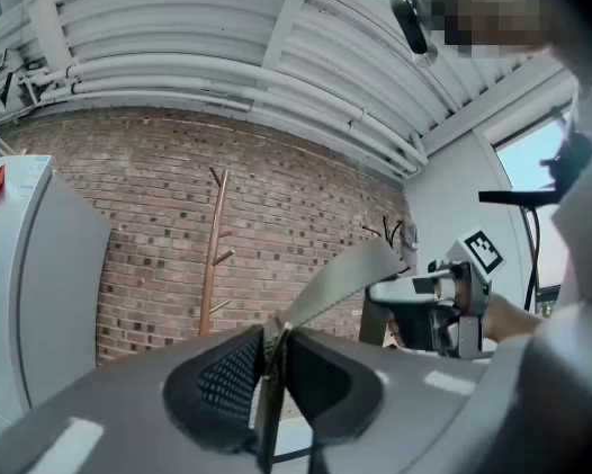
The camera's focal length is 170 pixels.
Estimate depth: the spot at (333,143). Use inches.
roughly 62.3 inches

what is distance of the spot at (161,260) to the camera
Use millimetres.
roughly 718 millimetres

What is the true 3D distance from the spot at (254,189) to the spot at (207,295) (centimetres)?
roughly 77.8 centimetres

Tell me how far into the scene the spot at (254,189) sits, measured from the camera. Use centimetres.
roughly 108.5 centimetres

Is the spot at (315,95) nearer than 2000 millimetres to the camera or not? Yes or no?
yes

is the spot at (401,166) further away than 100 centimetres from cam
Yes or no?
yes

